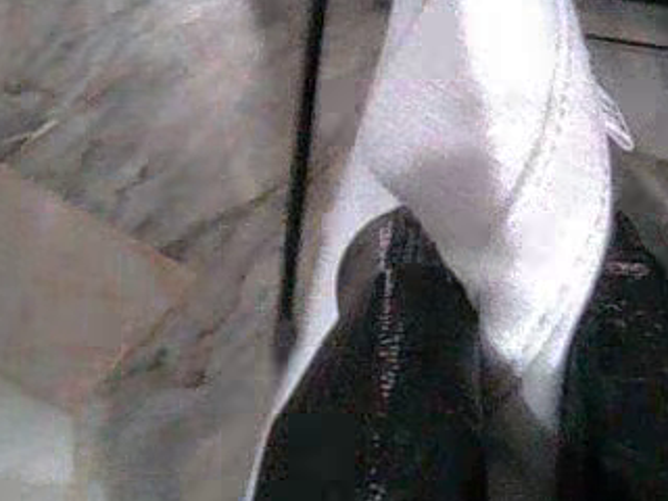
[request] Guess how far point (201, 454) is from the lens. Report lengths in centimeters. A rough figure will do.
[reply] roughly 77 cm
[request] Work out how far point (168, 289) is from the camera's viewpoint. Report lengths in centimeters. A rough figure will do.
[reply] roughly 86 cm
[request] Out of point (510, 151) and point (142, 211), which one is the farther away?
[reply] point (142, 211)
